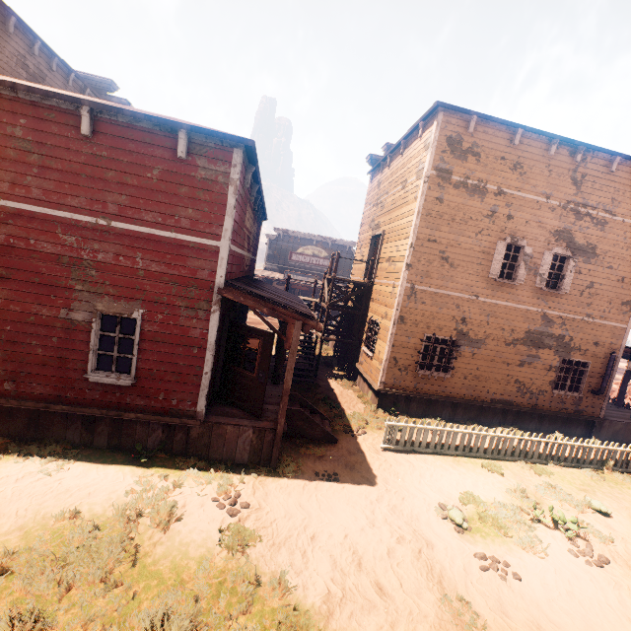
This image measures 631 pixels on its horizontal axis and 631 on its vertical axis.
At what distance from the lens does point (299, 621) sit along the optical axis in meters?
4.36

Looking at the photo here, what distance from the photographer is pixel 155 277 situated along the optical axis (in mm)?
6707

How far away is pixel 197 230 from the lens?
6.65 m

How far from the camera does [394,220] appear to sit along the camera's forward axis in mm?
13297

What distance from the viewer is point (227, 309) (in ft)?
27.5

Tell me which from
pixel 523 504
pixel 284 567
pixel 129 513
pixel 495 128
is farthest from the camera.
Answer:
pixel 495 128

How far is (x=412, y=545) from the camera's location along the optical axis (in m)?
6.03

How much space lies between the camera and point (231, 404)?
830 centimetres

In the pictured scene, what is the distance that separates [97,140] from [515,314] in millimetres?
13915

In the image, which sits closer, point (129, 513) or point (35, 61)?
point (129, 513)

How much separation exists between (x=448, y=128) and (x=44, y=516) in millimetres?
14513

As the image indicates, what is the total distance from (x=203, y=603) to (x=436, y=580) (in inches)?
149

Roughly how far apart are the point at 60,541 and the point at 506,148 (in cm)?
1566

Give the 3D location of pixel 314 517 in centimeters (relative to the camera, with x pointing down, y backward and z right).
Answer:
(402, -629, -3)

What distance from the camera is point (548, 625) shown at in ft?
16.2

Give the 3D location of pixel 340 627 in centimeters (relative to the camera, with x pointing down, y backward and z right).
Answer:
(431, -436, 35)

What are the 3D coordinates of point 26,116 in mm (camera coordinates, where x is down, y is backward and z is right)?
(-3776, -5996, -5500)

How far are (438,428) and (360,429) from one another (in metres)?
2.45

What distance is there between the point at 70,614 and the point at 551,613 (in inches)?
280

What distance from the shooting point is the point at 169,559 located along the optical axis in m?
4.89

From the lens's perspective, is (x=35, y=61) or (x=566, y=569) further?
(x=35, y=61)

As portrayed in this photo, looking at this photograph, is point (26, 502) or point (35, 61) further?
point (35, 61)

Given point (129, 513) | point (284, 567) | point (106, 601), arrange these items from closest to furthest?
point (106, 601) < point (284, 567) < point (129, 513)
